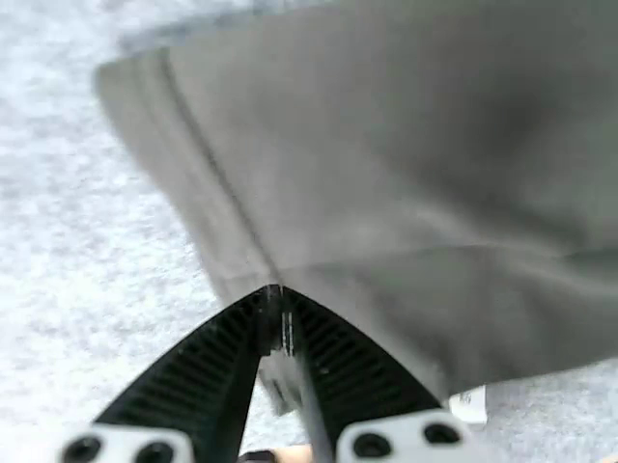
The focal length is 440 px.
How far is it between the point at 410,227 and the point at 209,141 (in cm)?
7.0

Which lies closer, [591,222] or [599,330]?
[591,222]

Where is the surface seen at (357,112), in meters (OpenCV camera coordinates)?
(0.016, -0.032, 0.120)

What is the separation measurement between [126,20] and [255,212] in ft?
0.208

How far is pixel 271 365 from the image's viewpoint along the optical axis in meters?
0.179

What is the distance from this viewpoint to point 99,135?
0.406 feet

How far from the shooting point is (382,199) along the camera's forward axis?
0.138m

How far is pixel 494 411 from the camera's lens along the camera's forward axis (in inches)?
8.49

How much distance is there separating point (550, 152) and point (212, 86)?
0.324ft

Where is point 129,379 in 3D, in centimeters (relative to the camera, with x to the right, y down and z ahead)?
(-7.5, 6.8, 19.7)

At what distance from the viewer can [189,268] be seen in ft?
0.510

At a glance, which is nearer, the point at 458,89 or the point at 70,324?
the point at 458,89

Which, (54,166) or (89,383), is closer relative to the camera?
(54,166)

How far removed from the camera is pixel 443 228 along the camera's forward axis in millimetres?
146

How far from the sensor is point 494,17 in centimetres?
10.6

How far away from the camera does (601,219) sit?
14.4cm

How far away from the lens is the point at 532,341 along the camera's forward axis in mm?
181

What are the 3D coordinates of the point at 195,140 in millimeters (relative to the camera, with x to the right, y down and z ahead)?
(-29, -25, 125)

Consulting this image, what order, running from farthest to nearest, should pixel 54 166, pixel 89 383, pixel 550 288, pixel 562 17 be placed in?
1. pixel 89 383
2. pixel 550 288
3. pixel 54 166
4. pixel 562 17

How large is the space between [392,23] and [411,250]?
0.245ft

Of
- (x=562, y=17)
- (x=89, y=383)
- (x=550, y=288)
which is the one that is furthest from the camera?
(x=89, y=383)

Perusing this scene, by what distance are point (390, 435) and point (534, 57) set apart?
98 millimetres

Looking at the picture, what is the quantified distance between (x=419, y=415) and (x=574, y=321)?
0.422 feet
